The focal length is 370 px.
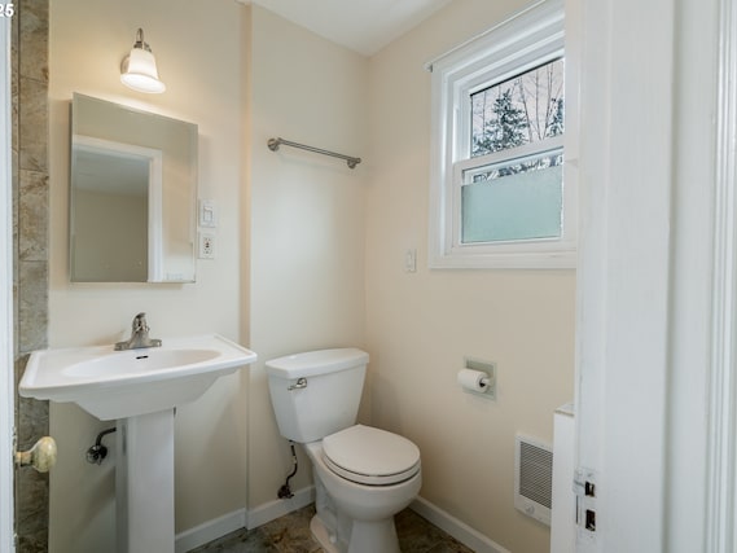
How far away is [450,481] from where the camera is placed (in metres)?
1.69

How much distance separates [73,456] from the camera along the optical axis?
1.33m

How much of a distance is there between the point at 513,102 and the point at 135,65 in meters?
1.51

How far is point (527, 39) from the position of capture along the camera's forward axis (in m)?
1.45

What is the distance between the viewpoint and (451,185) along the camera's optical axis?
1738 millimetres

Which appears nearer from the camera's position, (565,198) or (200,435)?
(565,198)

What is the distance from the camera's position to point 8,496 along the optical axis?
430mm

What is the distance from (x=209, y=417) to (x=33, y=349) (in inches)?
27.2

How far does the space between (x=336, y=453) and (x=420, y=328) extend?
2.27 feet

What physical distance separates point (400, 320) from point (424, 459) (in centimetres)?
69

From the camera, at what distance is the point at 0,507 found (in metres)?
0.34

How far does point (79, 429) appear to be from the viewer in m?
1.35

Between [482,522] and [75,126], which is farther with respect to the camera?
[482,522]

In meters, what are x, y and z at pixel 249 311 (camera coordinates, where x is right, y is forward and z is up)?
(-0.55, 1.70, -0.16)

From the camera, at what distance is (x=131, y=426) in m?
1.22

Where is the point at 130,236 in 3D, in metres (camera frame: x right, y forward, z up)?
(-0.95, 1.45, 0.16)

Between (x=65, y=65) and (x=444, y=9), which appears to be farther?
(x=444, y=9)

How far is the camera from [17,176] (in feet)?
4.01

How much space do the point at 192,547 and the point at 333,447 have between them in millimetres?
750

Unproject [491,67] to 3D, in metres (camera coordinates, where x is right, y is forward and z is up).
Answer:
(0.54, 1.61, 0.92)

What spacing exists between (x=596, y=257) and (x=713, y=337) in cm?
13
